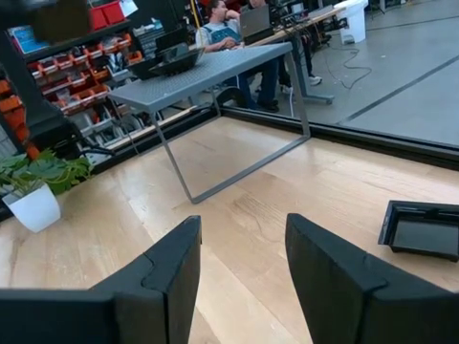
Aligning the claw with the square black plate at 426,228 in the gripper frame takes 0.177 meters to the right and 0.083 meters down.
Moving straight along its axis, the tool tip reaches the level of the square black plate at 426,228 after 0.138 meters.
